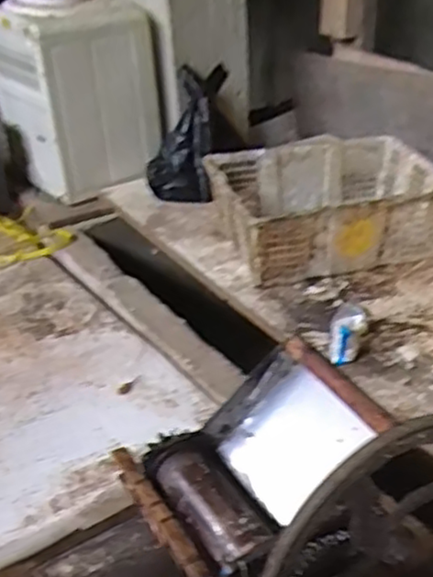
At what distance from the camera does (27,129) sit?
1857 mm

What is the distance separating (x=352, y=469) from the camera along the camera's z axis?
51.4cm

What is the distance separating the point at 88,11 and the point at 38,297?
744 millimetres

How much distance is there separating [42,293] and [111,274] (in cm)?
14.8

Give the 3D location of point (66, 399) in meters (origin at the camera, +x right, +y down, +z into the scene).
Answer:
(-0.256, 0.192, 1.192)

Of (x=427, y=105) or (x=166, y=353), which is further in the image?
(x=427, y=105)

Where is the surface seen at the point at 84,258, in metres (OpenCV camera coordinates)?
(-0.297, -0.064, 1.624)

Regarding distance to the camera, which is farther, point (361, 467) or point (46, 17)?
point (46, 17)

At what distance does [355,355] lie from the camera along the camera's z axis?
1.174m

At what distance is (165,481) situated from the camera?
0.675 meters

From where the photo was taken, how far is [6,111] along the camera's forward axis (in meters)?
1.907

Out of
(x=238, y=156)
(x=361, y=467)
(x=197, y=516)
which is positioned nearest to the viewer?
(x=361, y=467)

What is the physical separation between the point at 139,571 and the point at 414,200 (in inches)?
36.21

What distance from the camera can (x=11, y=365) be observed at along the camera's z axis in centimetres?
129.7

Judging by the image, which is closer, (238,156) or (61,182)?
(238,156)

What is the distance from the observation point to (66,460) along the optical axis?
41.72 inches

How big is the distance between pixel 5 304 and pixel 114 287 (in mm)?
223

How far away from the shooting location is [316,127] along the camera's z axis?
7.461 feet

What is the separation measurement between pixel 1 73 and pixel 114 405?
1.081m

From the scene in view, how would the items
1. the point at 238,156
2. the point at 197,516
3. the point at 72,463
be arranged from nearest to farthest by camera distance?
the point at 197,516, the point at 72,463, the point at 238,156

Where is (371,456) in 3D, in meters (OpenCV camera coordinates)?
(0.122, 0.132, 0.522)

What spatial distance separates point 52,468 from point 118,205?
0.877 m

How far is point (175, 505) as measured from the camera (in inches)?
25.74
